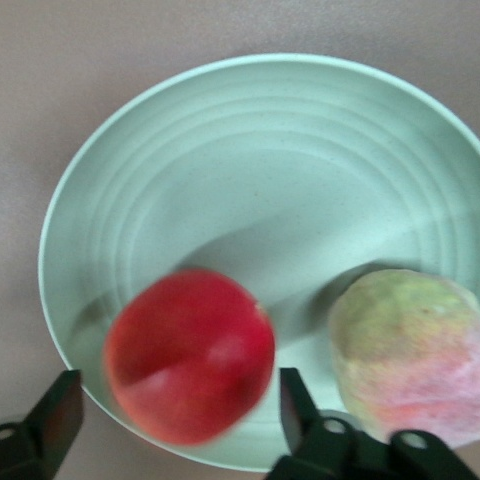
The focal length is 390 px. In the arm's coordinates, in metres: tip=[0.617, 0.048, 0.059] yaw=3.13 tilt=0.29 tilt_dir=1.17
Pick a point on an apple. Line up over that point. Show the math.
Apple: at (189, 354)
Where the gripper would land: (181, 382)
Gap right in the picture ≈ 0.004 m
Gap up in the picture ≈ 0.013 m
Picture right, in the arm's axes = (cos(yaw), sin(yaw)) = (cos(3.13), sin(3.13)) = (-1.000, 0.012)
Picture up, in the arm's axes = (-sin(yaw), cos(yaw)) = (-0.012, -1.000)
Move = gap right · picture right + gap up · picture up = 0.004 · (-1.000, 0.012) + 0.013 · (-0.012, -1.000) = (-0.004, -0.013) m
New position = tip + move = (0.617, 0.048) + (-0.004, -0.013) = (0.613, 0.035) m
Length of the move = √((-0.004)² + (-0.013)²) = 0.014 m
Lined up before the move (within 0.02 m)? 0.014 < 0.02, so yes
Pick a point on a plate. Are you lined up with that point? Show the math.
Plate: at (284, 170)
Where the gripper would land: (181, 382)
Gap right in the picture ≈ 0.043 m
Gap up in the picture ≈ 0.078 m
Picture right, in the arm's axes = (cos(yaw), sin(yaw)) = (cos(3.13), sin(3.13)) = (-1.000, 0.012)
Picture up, in the arm's axes = (-sin(yaw), cos(yaw)) = (-0.012, -1.000)
Move = gap right · picture right + gap up · picture up = 0.043 · (-1.000, 0.012) + 0.078 · (-0.012, -1.000) = (-0.044, -0.077) m
New position = tip + move = (0.617, 0.048) + (-0.044, -0.077) = (0.573, -0.029) m
Length of the move = √((-0.044)² + (-0.077)²) = 0.089 m
Lined up (within 0.02 m)? 0.089 ≥ 0.02, so no
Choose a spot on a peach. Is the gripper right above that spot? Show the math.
Peach: at (414, 354)
Where the gripper would land: (181, 382)
Gap right in the picture ≈ 0.093 m
Gap up in the picture ≈ 0.018 m
Picture right, in the arm's axes = (cos(yaw), sin(yaw)) = (cos(3.13), sin(3.13)) = (-1.000, 0.012)
Picture up, in the arm's axes = (-sin(yaw), cos(yaw)) = (-0.012, -1.000)
Move = gap right · picture right + gap up · picture up = 0.093 · (-1.000, 0.012) + 0.018 · (-0.012, -1.000) = (-0.093, -0.017) m
New position = tip + move = (0.617, 0.048) + (-0.093, -0.017) = (0.524, 0.031) m
Length of the move = √((-0.093)² + (-0.017)²) = 0.095 m
Lined up (within 0.02 m)? 0.095 ≥ 0.02, so no
